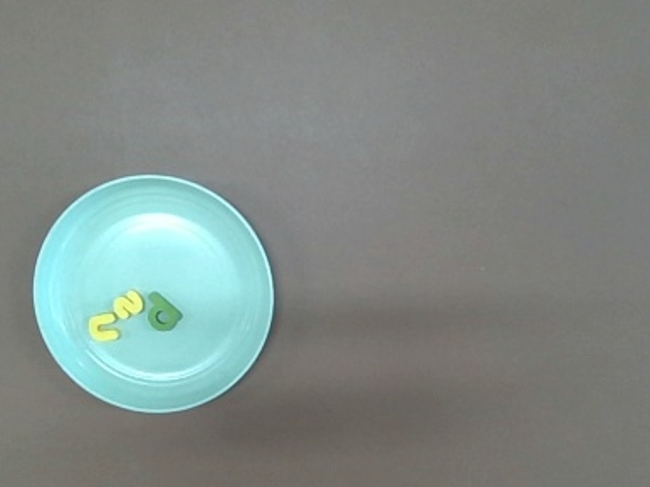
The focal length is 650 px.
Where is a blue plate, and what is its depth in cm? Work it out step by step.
Position in the image: (153, 293)
Edges: (68, 208), (238, 378)
Size in pixels = √((238 - 68)² + (378 - 208)²) = 240 px
True size ≈ 19.9 cm
Depth = focal length · true size / size in pixels = 650 · 19.9 / 240 = 53.9 cm
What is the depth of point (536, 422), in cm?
57.0
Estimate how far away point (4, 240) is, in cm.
55.7
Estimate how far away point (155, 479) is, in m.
0.587
